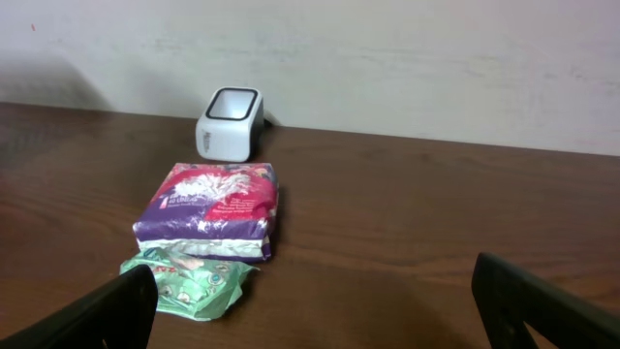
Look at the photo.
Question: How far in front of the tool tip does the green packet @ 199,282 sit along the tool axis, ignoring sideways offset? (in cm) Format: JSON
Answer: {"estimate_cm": 12.2}

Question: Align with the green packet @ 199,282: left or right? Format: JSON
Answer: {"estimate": "left"}

